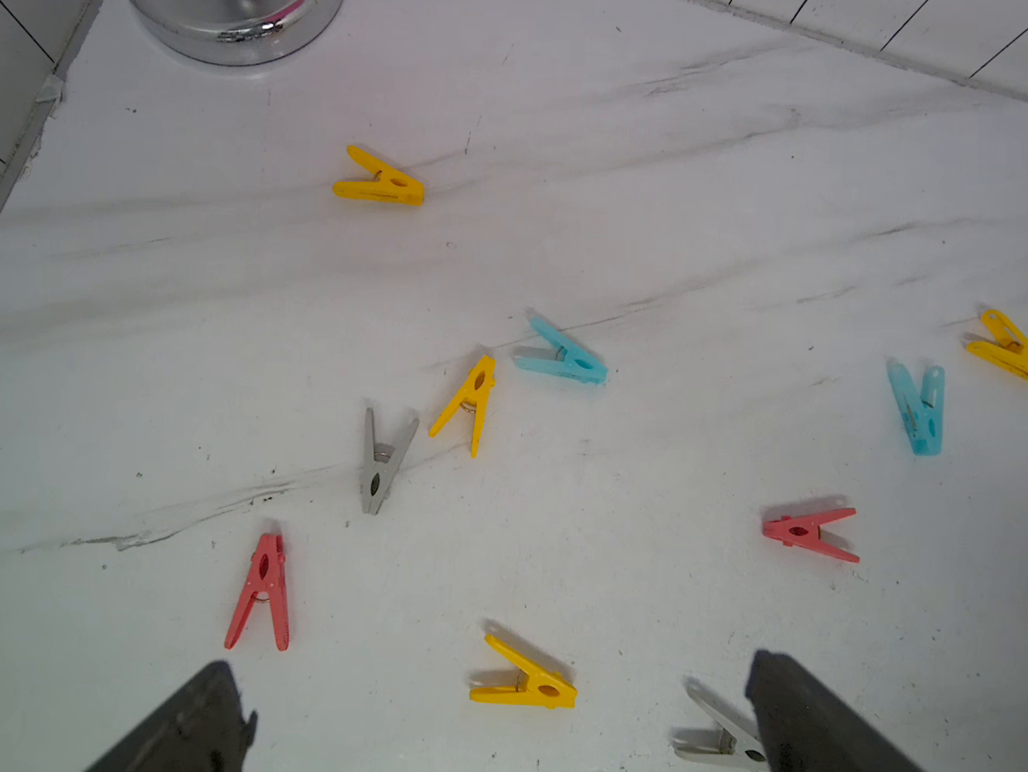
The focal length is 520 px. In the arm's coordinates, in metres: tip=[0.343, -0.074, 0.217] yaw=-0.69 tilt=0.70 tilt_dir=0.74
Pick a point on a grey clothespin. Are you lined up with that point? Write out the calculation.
Grey clothespin: pixel (383, 456)
Spot straight below the gripper: (436, 564)
Error right in the picture ~ -0.031 m
Error up in the picture ~ 0.056 m
Picture right, in the arm's axes = (cos(yaw), sin(yaw)) = (cos(-0.69), sin(-0.69)) = (0.771, -0.637)
Picture up, in the arm's axes = (-sin(yaw), cos(yaw)) = (0.637, 0.771)
Move = error right * picture right + error up * picture up = -0.031 * (0.771, -0.637) + 0.056 * (0.637, 0.771) = (0.012, 0.063) m
New position = tip + move = (0.343, -0.074) + (0.012, 0.063) = (0.355, -0.011) m
Distance to move = sqrt(0.012**2 + 0.063**2) = 0.064 m
Lined up (within 0.02 m)? 0.064 >= 0.02, so no
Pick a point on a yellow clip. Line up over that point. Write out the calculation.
Yellow clip: pixel (393, 186)
Spot straight below the gripper: (436, 564)
Error right in the picture ~ -0.030 m
Error up in the picture ~ 0.215 m
Picture right, in the arm's axes = (cos(yaw), sin(yaw)) = (cos(-0.69), sin(-0.69)) = (0.771, -0.637)
Picture up, in the arm's axes = (-sin(yaw), cos(yaw)) = (0.637, 0.771)
Move = error right * picture right + error up * picture up = -0.030 * (0.771, -0.637) + 0.215 * (0.637, 0.771) = (0.114, 0.185) m
New position = tip + move = (0.343, -0.074) + (0.114, 0.185) = (0.457, 0.111) m
Distance to move = sqrt(0.114**2 + 0.185**2) = 0.217 m
Lined up to begin with (within 0.02 m)? 0.217 >= 0.02, so no
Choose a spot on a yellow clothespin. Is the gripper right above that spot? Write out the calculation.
Yellow clothespin: pixel (1012, 350)
Spot straight below the gripper: (436, 564)
Error right in the picture ~ 0.385 m
Error up in the picture ~ 0.124 m
Picture right, in the arm's axes = (cos(yaw), sin(yaw)) = (cos(-0.69), sin(-0.69)) = (0.771, -0.637)
Picture up, in the arm's axes = (-sin(yaw), cos(yaw)) = (0.637, 0.771)
Move = error right * picture right + error up * picture up = 0.385 * (0.771, -0.637) + 0.124 * (0.637, 0.771) = (0.376, -0.150) m
New position = tip + move = (0.343, -0.074) + (0.376, -0.150) = (0.719, -0.224) m
Distance to move = sqrt(0.376**2 + (-0.150)**2) = 0.405 m
Lined up (within 0.02 m)? 0.405 >= 0.02, so no
